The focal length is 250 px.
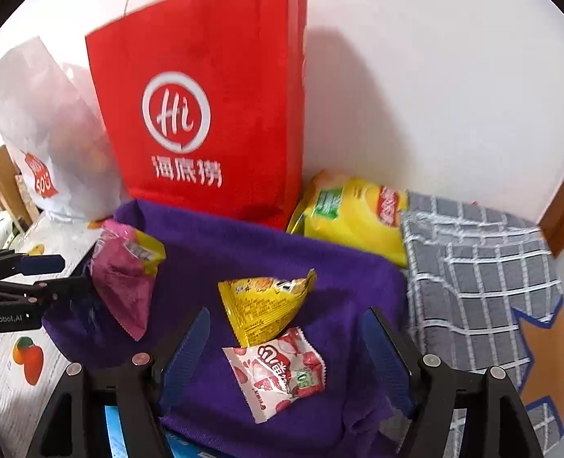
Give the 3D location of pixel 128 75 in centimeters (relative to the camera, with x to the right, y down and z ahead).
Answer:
(-14.8, -15.2, 17.6)

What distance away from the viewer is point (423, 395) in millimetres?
53

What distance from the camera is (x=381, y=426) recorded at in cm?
12.4

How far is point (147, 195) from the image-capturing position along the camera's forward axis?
292mm

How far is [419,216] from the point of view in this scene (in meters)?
0.25

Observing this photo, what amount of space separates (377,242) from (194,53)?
0.821ft

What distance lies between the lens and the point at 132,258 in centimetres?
20.2

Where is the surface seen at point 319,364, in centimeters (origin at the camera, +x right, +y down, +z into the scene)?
(3.0, 10.9, 18.1)

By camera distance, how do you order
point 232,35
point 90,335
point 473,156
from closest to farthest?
1. point 232,35
2. point 90,335
3. point 473,156

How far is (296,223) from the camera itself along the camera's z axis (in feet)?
0.88

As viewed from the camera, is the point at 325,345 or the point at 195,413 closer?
the point at 195,413

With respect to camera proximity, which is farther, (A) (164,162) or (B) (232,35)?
(A) (164,162)

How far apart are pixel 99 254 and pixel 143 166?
0.12m

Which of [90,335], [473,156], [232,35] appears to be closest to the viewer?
[232,35]

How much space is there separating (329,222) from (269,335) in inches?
5.22

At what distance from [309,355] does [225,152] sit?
19.1 centimetres

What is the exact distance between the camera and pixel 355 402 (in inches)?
5.72

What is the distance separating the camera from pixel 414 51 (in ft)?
0.65

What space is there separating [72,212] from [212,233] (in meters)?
0.25

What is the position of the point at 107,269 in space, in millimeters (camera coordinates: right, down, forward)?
(-160, 34, 187)

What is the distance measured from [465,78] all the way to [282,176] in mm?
256

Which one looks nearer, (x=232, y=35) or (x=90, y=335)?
(x=232, y=35)

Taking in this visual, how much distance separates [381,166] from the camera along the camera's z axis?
1.018 feet
